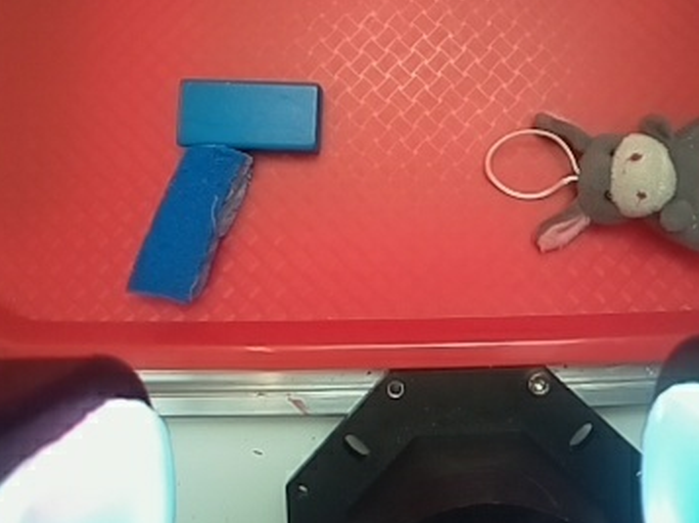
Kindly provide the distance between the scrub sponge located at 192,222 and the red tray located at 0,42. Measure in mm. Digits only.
138
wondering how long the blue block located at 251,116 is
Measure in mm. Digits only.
65
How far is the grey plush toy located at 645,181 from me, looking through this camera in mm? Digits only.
268
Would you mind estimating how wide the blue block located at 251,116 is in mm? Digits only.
31
